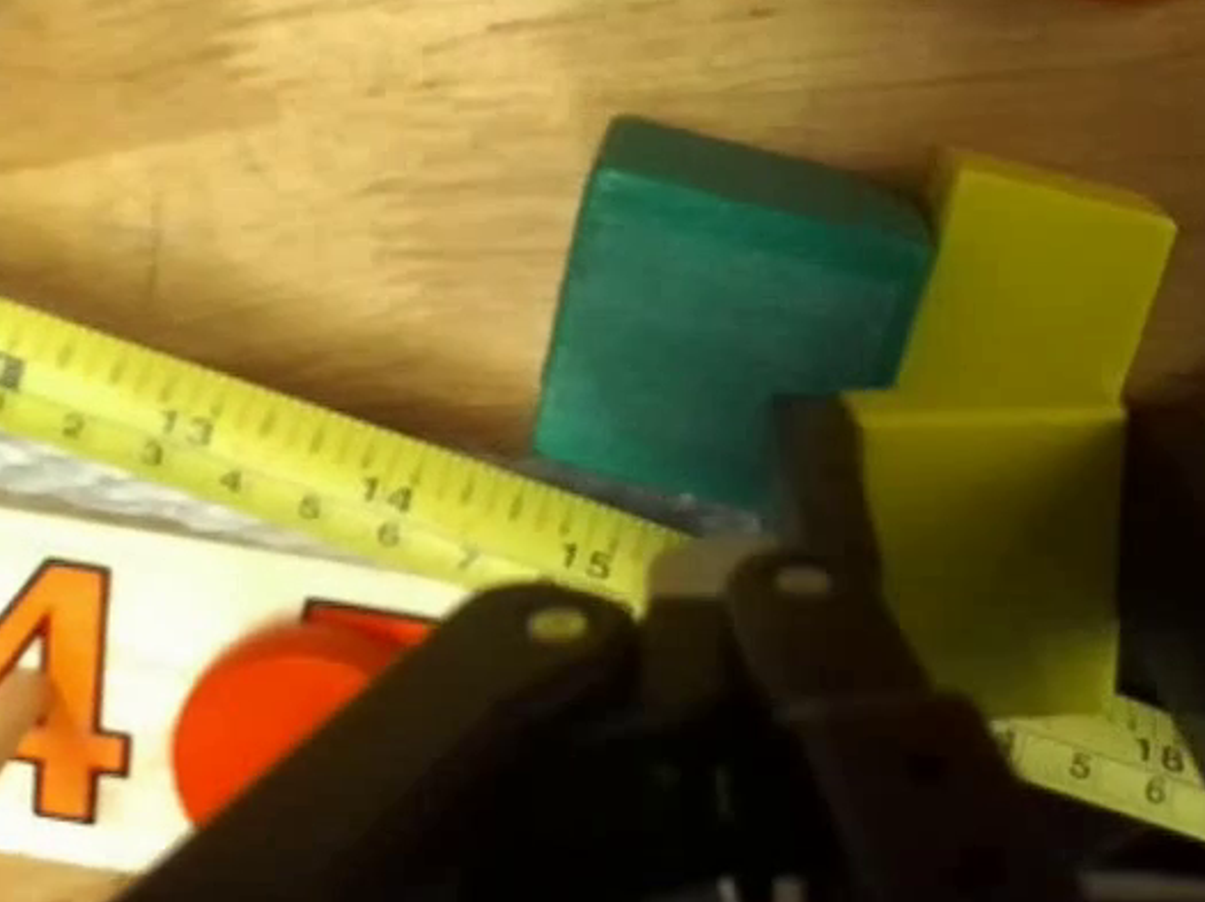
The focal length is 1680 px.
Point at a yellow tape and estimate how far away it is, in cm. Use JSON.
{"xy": [398, 501], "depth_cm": 20.4}
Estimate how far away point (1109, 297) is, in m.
0.197
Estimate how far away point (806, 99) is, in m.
0.213
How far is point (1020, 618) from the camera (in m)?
0.172
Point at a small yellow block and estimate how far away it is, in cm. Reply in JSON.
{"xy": [1052, 242], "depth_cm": 19.5}
